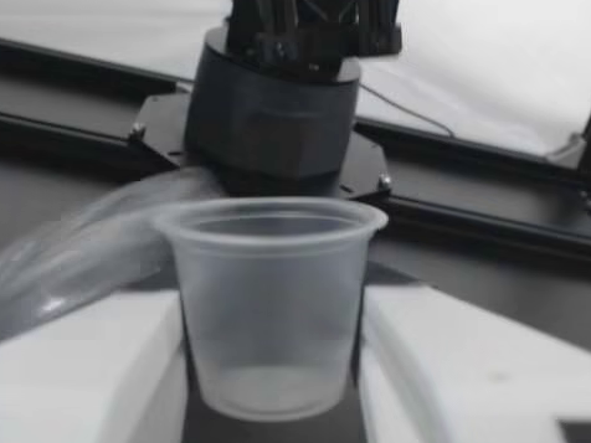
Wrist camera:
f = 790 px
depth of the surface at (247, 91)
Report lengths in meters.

Estimated at 0.536 meters.

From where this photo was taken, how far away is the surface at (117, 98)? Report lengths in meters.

Maybe 0.689 meters.

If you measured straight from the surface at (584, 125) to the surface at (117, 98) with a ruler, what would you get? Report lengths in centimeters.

The distance is about 43.7 centimeters.

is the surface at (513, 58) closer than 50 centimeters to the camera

no

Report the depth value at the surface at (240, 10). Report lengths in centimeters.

It's about 53.3 centimeters away.

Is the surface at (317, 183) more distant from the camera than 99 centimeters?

no

